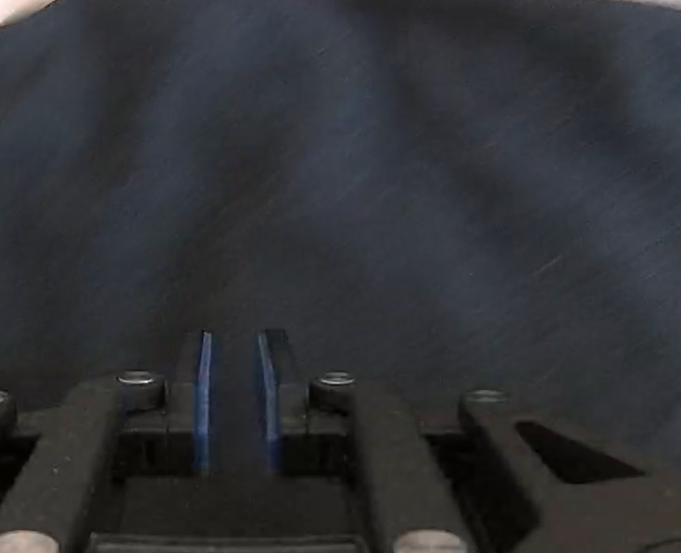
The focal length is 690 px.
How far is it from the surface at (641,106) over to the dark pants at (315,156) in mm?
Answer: 125 millimetres
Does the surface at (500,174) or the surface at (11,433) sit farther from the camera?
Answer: the surface at (500,174)
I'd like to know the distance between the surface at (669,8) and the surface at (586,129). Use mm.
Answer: 73 millimetres
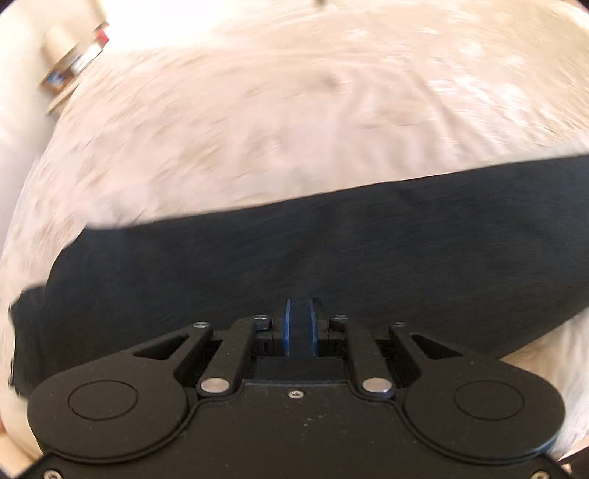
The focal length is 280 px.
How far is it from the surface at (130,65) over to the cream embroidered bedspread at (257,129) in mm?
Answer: 563 millimetres
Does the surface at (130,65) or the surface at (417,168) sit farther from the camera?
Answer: the surface at (130,65)
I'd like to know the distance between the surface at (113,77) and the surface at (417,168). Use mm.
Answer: 751 millimetres
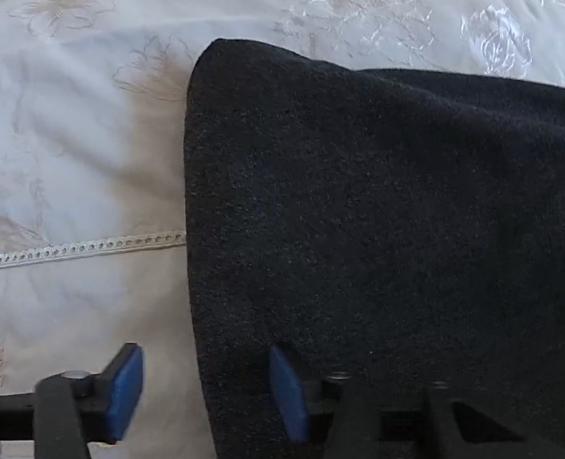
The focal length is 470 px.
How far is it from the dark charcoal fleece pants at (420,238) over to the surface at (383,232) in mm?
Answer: 16 millimetres
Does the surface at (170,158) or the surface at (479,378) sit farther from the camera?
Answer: the surface at (170,158)
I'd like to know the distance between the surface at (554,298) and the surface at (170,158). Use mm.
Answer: 189 millimetres
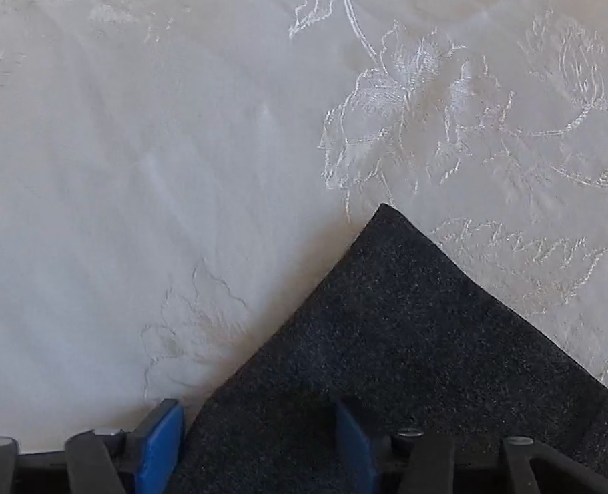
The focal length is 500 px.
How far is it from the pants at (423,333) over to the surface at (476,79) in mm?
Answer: 123 millimetres
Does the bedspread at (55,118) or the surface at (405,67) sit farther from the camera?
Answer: the surface at (405,67)
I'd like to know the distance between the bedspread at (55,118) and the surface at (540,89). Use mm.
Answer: 213 millimetres
